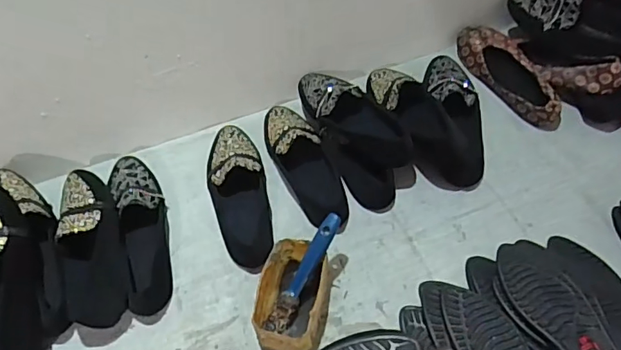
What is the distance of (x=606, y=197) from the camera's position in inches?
27.59

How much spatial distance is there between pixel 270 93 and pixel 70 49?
0.970 ft

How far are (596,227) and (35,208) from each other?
0.754 m

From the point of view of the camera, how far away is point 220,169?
0.721 m

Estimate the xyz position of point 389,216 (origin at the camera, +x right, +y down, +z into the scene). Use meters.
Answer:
(0.112, 0.059, 0.706)

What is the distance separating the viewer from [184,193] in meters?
0.750

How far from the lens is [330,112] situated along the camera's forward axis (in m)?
0.735

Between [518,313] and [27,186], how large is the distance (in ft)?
2.225

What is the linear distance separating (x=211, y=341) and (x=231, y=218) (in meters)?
0.168

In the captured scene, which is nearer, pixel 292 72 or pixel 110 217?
pixel 110 217

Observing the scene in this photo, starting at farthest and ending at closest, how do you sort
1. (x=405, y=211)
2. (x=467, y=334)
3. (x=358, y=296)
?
(x=405, y=211) > (x=358, y=296) > (x=467, y=334)

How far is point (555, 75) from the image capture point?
793mm

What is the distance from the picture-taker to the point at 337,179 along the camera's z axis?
29.03 inches

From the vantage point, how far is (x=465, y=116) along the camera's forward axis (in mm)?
763

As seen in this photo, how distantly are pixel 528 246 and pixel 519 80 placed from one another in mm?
283

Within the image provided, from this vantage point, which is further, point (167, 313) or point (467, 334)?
point (167, 313)

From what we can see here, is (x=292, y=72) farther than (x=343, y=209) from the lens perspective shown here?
Yes

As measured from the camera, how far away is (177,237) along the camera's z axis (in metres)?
0.707

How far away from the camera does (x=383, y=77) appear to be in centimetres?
82.4

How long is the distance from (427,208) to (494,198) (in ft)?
0.324

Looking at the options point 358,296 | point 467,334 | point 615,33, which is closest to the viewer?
point 467,334

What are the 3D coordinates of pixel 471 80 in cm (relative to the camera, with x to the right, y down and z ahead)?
(26.9, -15.8, 83.2)

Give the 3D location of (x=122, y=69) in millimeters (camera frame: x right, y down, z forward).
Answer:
(-258, -144, 683)
